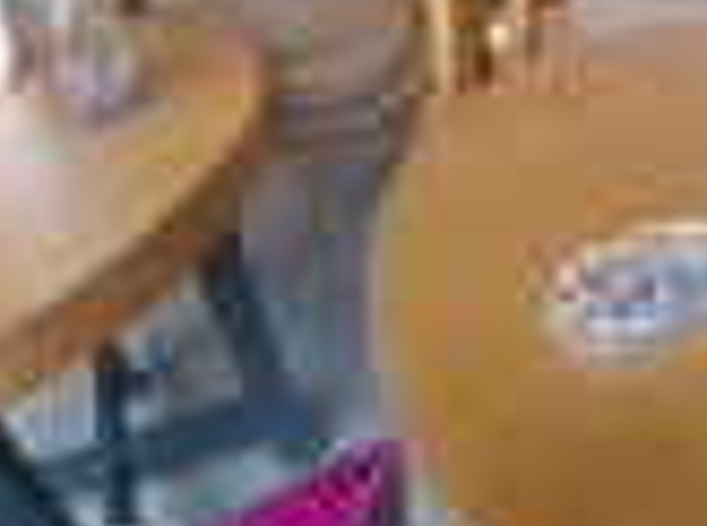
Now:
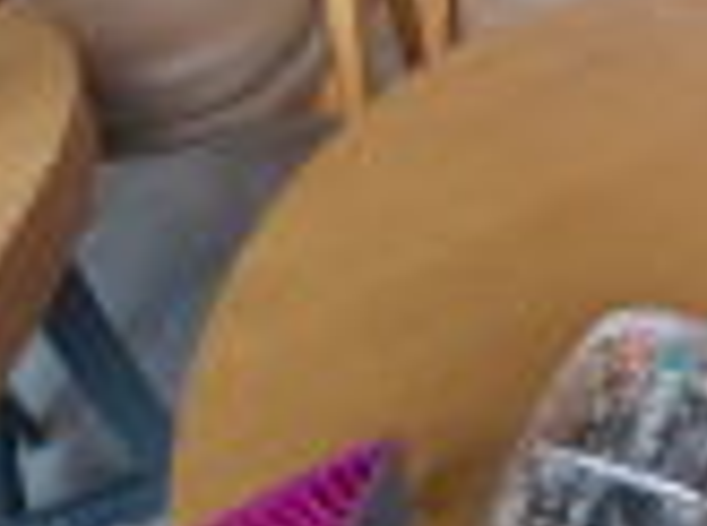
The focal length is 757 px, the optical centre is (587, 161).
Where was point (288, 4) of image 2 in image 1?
[400, 35]
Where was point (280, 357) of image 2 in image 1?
[437, 205]
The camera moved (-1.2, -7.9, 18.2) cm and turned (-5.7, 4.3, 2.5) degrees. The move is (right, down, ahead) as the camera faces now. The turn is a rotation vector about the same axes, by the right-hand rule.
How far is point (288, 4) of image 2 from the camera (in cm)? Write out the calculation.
In image 1: (400, 35)
Lens distortion: too large to triangulate
Depth ≈ 72.8 cm
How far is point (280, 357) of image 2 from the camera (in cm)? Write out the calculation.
In image 1: (437, 205)
Lens distortion: too large to triangulate
Depth ≈ 23.6 cm
